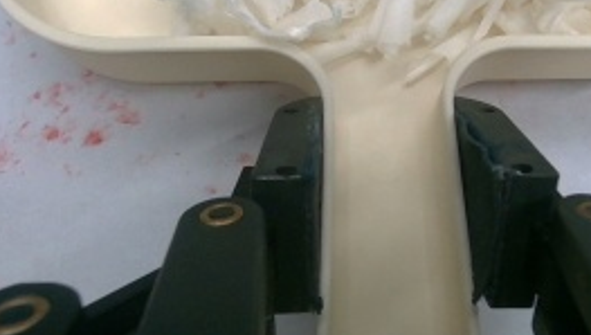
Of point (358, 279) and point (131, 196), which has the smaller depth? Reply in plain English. Comparing point (358, 279) with point (131, 196), the nearer to the camera is point (358, 279).
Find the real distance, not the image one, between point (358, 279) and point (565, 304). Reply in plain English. The distance of point (358, 279) from point (565, 304) is about 39 millimeters.
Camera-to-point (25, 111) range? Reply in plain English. From the viewpoint of this photo, point (25, 111) is 130 millimeters away.
